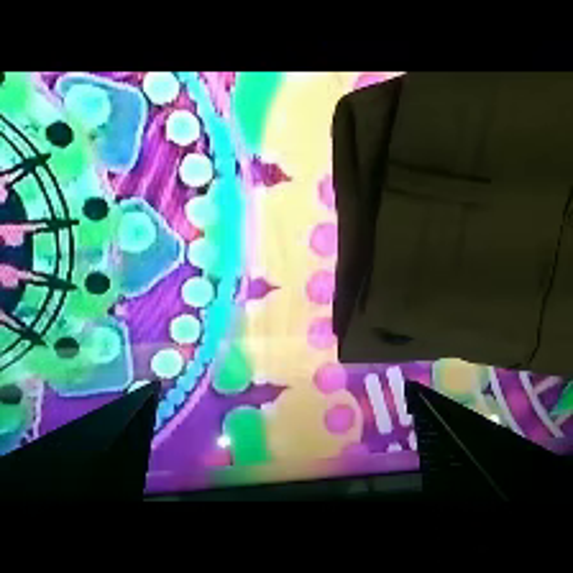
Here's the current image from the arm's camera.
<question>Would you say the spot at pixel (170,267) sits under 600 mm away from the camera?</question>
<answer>yes</answer>
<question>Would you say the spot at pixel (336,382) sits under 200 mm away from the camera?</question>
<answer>no</answer>
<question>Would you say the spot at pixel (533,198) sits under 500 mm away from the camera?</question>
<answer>yes</answer>
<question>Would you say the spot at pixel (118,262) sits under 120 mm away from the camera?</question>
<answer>no</answer>
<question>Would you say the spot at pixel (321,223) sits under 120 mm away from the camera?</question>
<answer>no</answer>
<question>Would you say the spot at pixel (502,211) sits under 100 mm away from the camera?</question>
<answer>no</answer>
